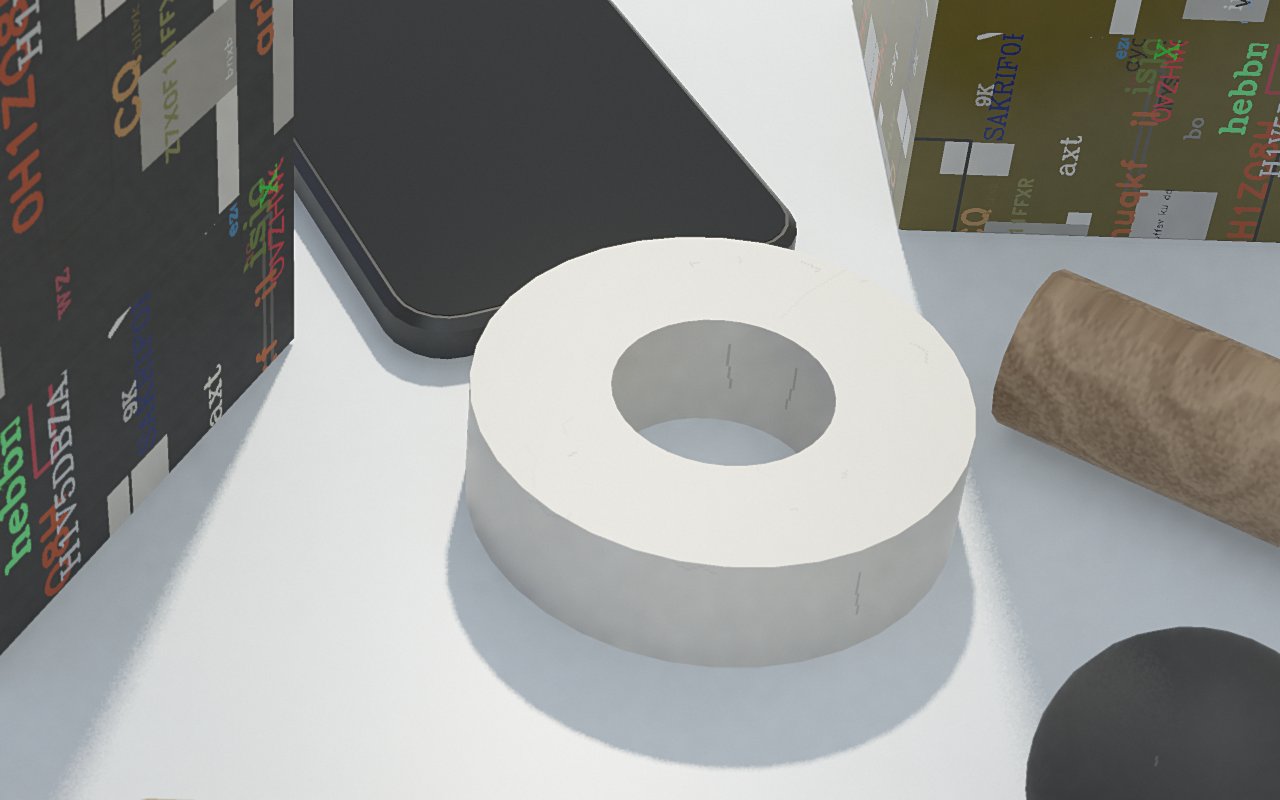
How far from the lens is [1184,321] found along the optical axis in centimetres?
39.4

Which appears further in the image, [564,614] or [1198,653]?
[564,614]

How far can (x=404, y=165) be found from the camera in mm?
435

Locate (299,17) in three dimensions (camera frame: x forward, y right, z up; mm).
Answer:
(466, -59, 66)

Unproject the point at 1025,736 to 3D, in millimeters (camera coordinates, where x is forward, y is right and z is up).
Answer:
(361, 52, -45)

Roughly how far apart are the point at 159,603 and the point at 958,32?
153mm

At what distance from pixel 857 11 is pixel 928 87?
0.068m

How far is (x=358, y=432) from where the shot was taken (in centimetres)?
39.7

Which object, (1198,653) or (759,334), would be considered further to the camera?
(759,334)

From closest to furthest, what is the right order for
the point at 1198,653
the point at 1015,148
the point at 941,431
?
the point at 1198,653 → the point at 941,431 → the point at 1015,148

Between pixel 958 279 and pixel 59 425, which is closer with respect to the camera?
pixel 59 425

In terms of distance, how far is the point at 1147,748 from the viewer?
0.313m

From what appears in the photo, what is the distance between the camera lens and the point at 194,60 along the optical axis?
0.352 metres

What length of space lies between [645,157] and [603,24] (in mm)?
40

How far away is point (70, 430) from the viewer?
0.354 meters

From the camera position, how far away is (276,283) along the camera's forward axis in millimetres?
399

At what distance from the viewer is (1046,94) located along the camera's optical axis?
0.429 m

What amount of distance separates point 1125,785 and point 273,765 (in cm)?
10.9

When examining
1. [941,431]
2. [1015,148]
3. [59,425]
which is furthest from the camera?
[1015,148]

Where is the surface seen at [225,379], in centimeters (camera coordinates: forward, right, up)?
(39.3, -6.0, 0.3)

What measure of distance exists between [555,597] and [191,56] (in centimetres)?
8.7

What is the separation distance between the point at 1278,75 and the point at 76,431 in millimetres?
198

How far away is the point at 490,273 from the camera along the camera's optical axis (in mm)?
415
